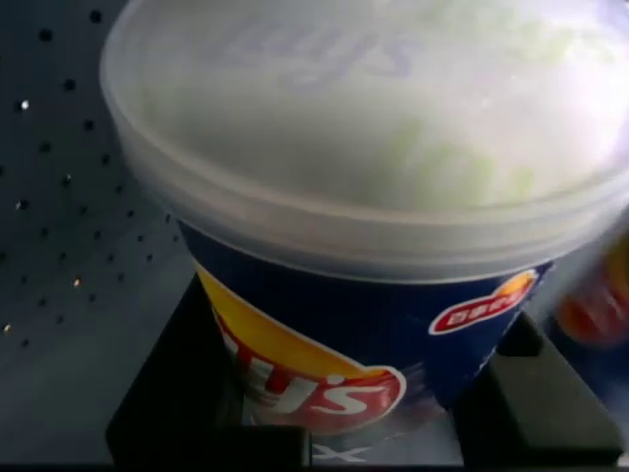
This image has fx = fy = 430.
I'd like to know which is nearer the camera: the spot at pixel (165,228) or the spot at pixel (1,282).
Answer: the spot at pixel (1,282)
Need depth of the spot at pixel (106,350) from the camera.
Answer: about 293 mm
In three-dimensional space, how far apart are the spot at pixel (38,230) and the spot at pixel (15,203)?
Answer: about 23 mm
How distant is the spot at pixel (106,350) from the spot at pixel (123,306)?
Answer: about 36 mm
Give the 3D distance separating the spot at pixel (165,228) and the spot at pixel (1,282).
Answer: about 112 mm
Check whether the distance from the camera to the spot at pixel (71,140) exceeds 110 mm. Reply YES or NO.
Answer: YES
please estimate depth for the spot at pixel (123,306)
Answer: about 316 mm
